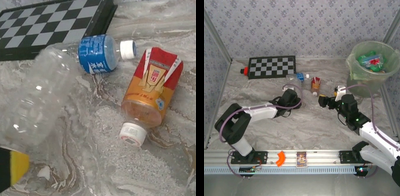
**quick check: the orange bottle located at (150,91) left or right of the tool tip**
Right, no doubt.

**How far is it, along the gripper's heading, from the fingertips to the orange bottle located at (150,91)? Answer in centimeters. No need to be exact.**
Still 18 cm.

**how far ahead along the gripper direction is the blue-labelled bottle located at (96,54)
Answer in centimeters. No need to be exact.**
29 cm forward.

